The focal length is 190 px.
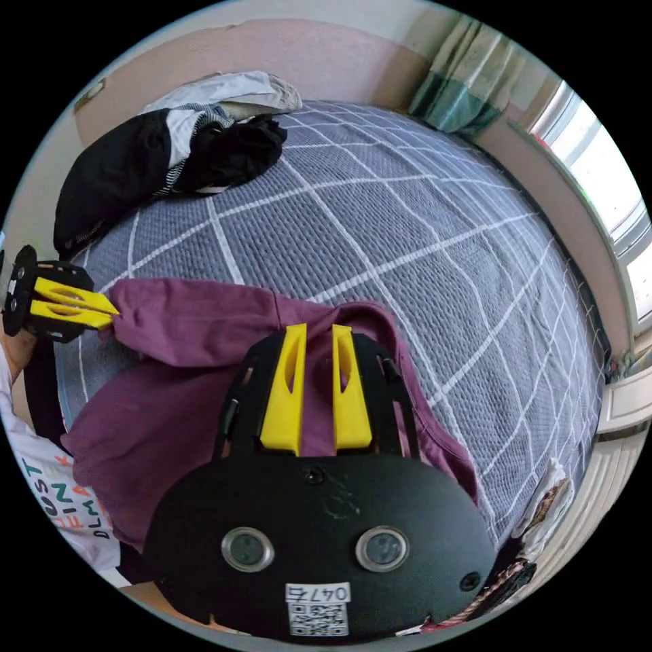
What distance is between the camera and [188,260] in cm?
19.5

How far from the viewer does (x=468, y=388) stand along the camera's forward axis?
22.3 centimetres

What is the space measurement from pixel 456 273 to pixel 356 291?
206 mm

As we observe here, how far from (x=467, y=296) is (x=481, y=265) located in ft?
0.390

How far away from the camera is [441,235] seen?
304 millimetres

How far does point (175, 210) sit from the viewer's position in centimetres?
21.7

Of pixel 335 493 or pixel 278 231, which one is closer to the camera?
pixel 335 493

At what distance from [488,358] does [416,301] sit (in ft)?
0.561

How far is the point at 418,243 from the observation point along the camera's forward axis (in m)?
0.278

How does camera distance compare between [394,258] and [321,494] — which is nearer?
[321,494]

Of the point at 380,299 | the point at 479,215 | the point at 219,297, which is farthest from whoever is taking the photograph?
the point at 479,215

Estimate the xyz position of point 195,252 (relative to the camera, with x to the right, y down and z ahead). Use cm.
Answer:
(-16.3, -9.8, 19.8)

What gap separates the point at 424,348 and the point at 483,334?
144 mm

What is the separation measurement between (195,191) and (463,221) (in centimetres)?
56.5

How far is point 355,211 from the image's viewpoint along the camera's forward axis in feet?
0.880

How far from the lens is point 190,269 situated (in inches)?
7.59

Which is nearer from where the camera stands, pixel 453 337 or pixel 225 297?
pixel 225 297

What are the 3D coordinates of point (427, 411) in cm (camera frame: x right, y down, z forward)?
(12.3, 9.7, 19.9)

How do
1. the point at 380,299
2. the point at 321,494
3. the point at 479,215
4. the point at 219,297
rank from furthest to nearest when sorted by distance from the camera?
the point at 479,215 → the point at 380,299 → the point at 219,297 → the point at 321,494

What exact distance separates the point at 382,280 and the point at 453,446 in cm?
24.2

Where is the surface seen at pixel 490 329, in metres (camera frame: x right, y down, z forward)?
(0.295, -0.003, 0.266)

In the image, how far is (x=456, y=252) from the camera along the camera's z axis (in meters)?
0.298

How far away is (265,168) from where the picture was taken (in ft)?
0.799
